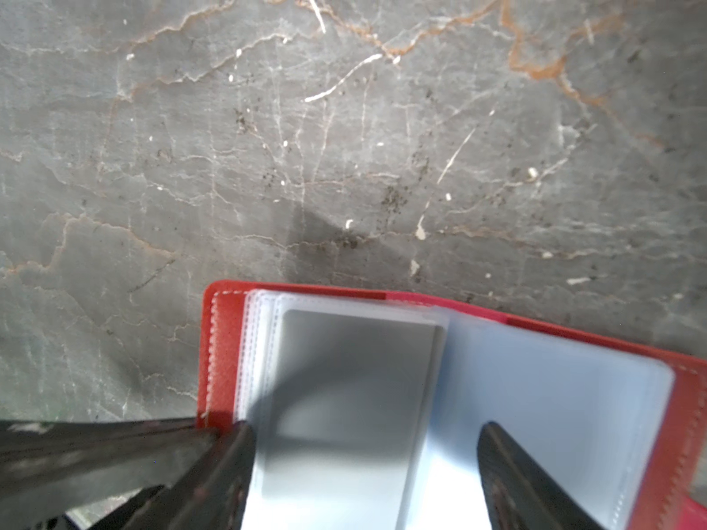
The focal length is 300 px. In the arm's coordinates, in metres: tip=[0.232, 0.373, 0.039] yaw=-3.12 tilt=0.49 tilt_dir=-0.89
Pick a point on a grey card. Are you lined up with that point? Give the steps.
Grey card: at (357, 367)
Spot straight below the gripper: (369, 430)
Error right in the image ≈ -0.004 m
Error up in the image ≈ 0.020 m
Image right, in the arm's axes = (cos(yaw), sin(yaw)) = (cos(-3.12), sin(-3.12)) = (-1.000, -0.022)
Image up, in the arm's axes = (-sin(yaw), cos(yaw)) = (0.022, -1.000)
Move = error right × image right + error up × image up = -0.004 × (-1.000, -0.022) + 0.020 × (0.022, -1.000) = (0.004, -0.020) m
New position = tip + move = (0.232, 0.373) + (0.004, -0.020) = (0.236, 0.353) m
Distance to move = √(0.004² + (-0.020)²) = 0.02040 m
Lined up (within 0.02 m)? 0.02040 ≥ 0.02, so no
